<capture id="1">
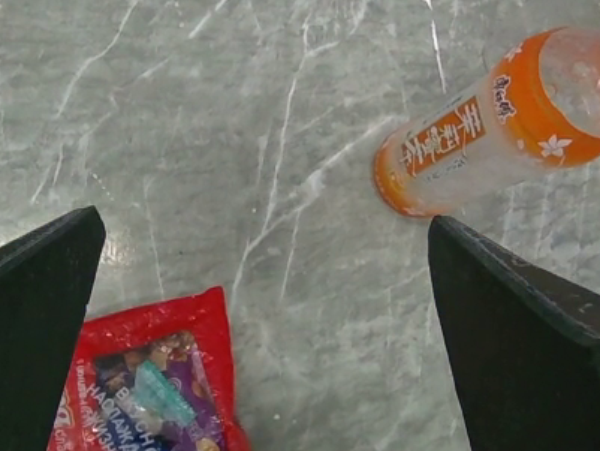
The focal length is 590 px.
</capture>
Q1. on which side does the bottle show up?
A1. right

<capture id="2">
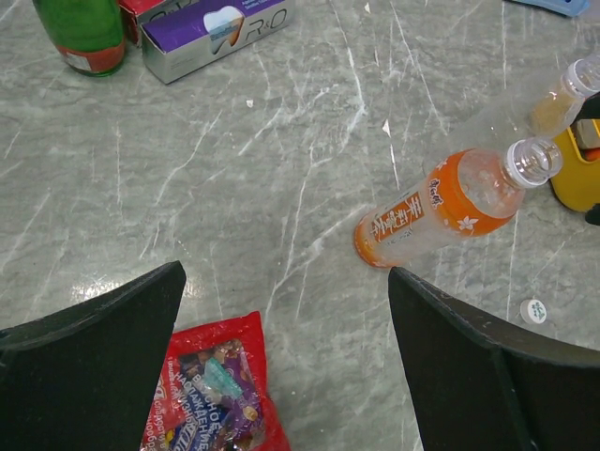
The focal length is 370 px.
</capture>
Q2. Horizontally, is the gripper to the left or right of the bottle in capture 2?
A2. left

